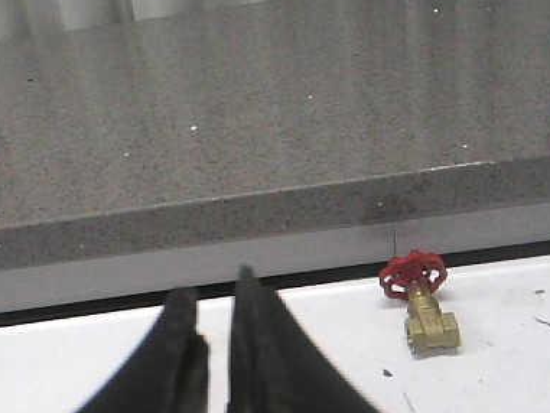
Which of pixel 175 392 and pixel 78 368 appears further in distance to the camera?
pixel 78 368

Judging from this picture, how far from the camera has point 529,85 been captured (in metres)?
0.681

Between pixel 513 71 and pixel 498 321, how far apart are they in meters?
0.288

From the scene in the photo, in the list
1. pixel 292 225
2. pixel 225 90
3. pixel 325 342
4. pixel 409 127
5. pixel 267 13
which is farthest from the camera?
pixel 267 13

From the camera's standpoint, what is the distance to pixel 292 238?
59.1 centimetres

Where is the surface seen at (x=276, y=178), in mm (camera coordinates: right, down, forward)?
(1, -23, 582)

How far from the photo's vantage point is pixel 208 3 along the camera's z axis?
44.88 inches

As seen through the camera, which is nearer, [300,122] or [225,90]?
[300,122]

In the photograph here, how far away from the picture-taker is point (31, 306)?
0.610 meters

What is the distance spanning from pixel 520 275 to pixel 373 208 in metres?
0.130

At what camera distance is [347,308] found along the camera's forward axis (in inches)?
22.75

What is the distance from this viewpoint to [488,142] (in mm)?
591

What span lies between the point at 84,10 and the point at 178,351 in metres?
1.098

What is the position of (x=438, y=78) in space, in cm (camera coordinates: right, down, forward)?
(16.5, -13.0, 72.9)

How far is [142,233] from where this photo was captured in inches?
22.69

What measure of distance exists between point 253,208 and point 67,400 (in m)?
0.202

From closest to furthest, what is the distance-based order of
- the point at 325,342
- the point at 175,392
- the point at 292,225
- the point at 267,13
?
1. the point at 175,392
2. the point at 325,342
3. the point at 292,225
4. the point at 267,13

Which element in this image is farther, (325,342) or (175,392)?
(325,342)

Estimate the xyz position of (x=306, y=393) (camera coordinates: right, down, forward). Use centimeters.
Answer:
(0.4, 2.2, 8.4)

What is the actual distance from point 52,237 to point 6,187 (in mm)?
96

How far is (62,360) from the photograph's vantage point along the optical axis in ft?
1.834

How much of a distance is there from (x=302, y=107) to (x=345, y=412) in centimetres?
63.7

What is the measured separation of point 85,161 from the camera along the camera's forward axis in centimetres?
66.0
